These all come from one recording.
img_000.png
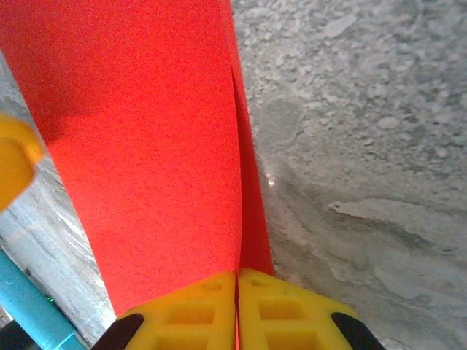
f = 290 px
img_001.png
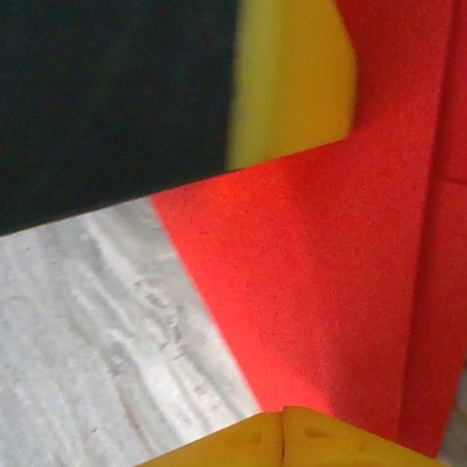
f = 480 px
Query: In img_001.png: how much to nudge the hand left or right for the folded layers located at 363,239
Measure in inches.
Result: 0.6 inches to the right
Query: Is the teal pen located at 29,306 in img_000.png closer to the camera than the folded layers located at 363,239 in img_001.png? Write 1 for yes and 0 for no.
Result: 0
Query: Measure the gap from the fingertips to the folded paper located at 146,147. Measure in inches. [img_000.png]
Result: approximately 2.1 inches
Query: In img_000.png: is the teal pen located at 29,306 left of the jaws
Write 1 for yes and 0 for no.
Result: 1
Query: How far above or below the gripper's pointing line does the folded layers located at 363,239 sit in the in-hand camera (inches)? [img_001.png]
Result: 1.3 inches up
